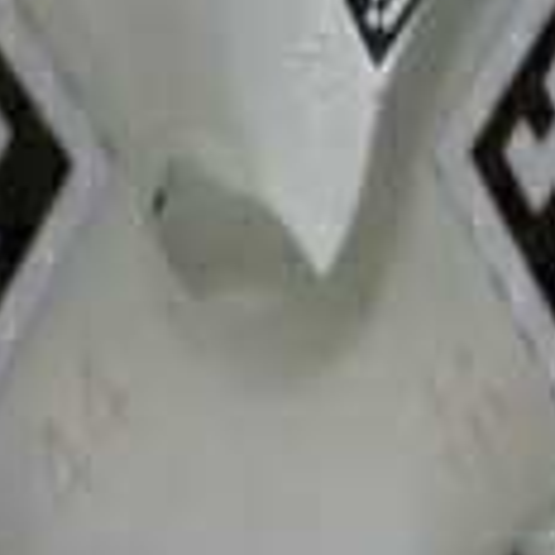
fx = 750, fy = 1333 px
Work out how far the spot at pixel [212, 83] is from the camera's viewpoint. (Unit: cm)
I'd estimate 17.4 centimetres.
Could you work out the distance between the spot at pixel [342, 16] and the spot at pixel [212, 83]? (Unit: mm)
That's roughly 32 millimetres.
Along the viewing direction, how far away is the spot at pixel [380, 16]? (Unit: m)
Approximately 0.180 metres.
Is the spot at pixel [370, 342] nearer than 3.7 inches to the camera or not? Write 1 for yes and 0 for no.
1
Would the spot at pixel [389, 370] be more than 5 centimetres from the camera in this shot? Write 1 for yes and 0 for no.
1
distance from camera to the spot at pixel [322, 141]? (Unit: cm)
Somewhere near 18.2 centimetres.
